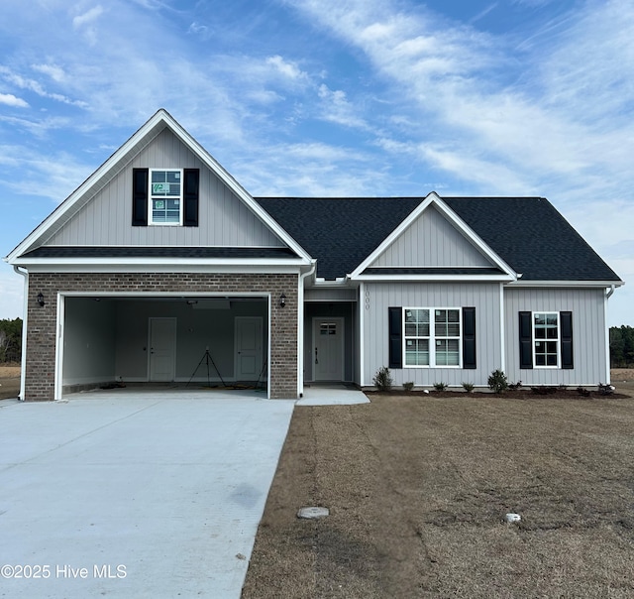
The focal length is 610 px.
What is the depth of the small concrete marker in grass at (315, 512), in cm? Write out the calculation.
Opposite edges: (297, 513), (329, 513)
Actual size ≈ 28.5 cm
Size in the image = 329 − 297 = 32 px
Depth = focal length × actual size ÷ size in the image = 610 × 28.5 ÷ 32 = 543.3 cm
